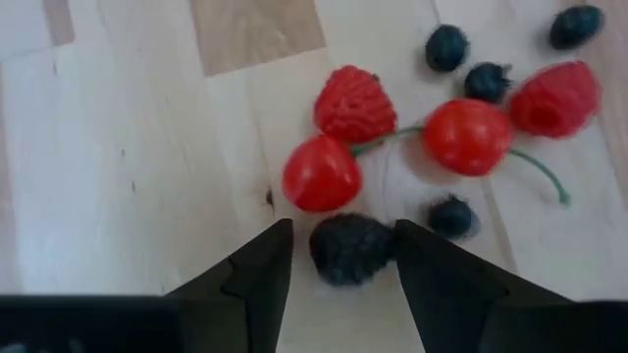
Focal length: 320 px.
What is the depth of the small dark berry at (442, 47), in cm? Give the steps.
Actual size ≈ 1.4 cm
Edge pixels: (428, 40), (464, 58)
Apparent size = √((464 - 428)² + (58 - 40)²) = 40 px
Distance from the camera = focal length · actual size / apparent size = 320 · 1.4 / 40 = 11.2 cm
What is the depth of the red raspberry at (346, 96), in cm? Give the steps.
Actual size ≈ 2.4 cm
Edge pixels: (336, 70), (365, 141)
Apparent size = √((365 - 336)² + (141 - 70)²) = 77 px
Distance from the camera = focal length · actual size / apparent size = 320 · 2.4 / 77 = 10.0 cm
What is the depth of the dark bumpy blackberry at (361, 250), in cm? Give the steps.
Actual size ≈ 2.6 cm
Edge pixels: (310, 250), (392, 250)
Apparent size = 392 - 310 = 82 px
Distance from the camera = focal length · actual size / apparent size = 320 · 2.6 / 82 = 10.1 cm
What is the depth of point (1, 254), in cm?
10.9
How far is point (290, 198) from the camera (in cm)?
9.4
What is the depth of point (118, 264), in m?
0.11
